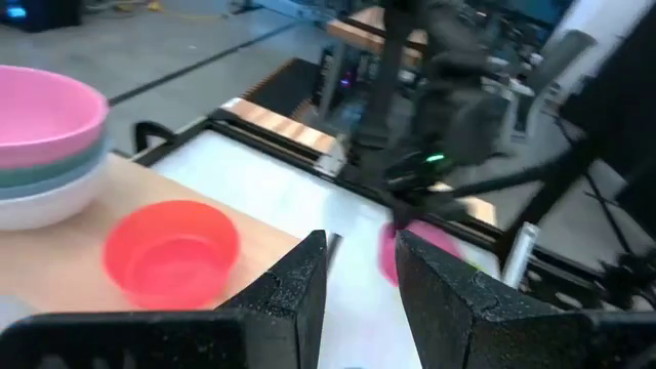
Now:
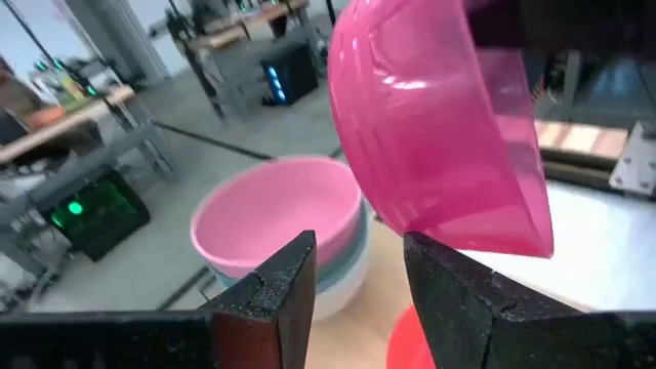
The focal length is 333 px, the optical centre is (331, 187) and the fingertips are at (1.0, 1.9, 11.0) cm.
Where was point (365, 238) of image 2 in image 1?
[99, 157]
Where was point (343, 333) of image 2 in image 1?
[63, 242]
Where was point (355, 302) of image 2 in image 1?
[80, 216]
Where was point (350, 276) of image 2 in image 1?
[71, 186]
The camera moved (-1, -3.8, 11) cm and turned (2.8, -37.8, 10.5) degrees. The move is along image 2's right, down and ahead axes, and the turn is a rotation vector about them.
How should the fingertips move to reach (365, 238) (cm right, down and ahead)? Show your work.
Same point in image 1: (99, 157)
Lens distortion: small
Corrected for the turn = (99, 157) rotated by (-2.8, 37.8, -10.5) degrees = (347, 194)
Parallax in y = 194 − 238 = -44 px
Pixels from centre = 194 − 187 = 7 px
Depth = (focal length × move down − pixels from centre × move ahead) ÷ parallax = (333 × (-3.8) − 7 × 11) ÷ (-44) = (-1265.4 − 77) ÷ (-44) = -1342.4 ÷ (-44) = 30.5 cm
Right of the camera = (x − centre x) × depth ÷ focal length = (365 − 331) × 30.5 ÷ 333 = 3.1 cm
Down from the camera = (y − centre y) × depth ÷ focal length = (238 − 187) × 30.5 ÷ 333 = 4.7 cm
Offset = (right, down, depth) − fingertips = (3.1, 4.7, 30.5) − (1.0, 1.9, 11.0) = (2.1, 2.8, 19.5) cm
If I closed now, would that point be between the fingertips? no
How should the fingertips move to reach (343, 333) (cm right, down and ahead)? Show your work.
Same point in image 1: (63, 242)
Lens distortion: small
Corrected for the turn = (63, 242) rotated by (-2.8, 37.8, -10.5) degrees = (335, 266)
Parallax in y = 266 − 333 = -67 px
Pixels from centre = 266 − 187 = 79 px
Depth = (focal length × move down − pixels from centre × move ahead) ÷ parallax = (333 × (-3.8) − 79 × 11) ÷ (-67) = (-1265.4 − 869) ÷ (-67) = -2134.4 ÷ (-67) = 31.9 cm
Right of the camera = (x − centre x) × depth ÷ focal length = (343 − 331) × 31.9 ÷ 333 = 1.1 cm
Down from the camera = (y − centre y) × depth ÷ focal length = (333 − 187) × 31.9 ÷ 333 = 14.0 cm
Offset = (right, down, depth) − fingertips = (1.1, 14.0, 31.9) − (1.0, 1.9, 11.0) = (0.1, 12.1, 20.9) cm
If I closed now, would that point be between the fingertips? no
